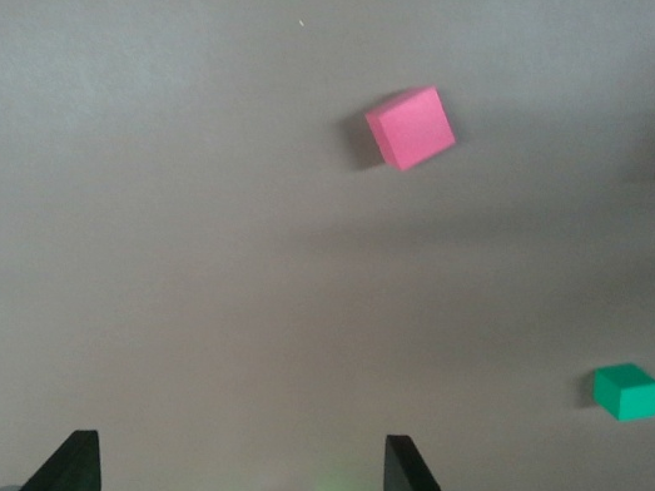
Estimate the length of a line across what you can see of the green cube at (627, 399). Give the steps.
Physical size ≈ 7.4 cm
Edge pixels: (627, 363), (627, 420)
Size in pixels = 420 − 363 = 57 px
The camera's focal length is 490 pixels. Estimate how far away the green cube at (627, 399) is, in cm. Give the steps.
Distance = focal length × physical size ÷ size in pixels = 490 × 7.4 ÷ 57 = 63.6 cm
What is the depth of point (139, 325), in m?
0.605
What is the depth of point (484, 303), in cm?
60.8
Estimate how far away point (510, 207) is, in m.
0.564
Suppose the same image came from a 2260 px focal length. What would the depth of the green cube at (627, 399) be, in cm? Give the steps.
Distance = focal length × physical size ÷ size in pixels = 2260 × 7.4 ÷ 57 = 293.4 cm
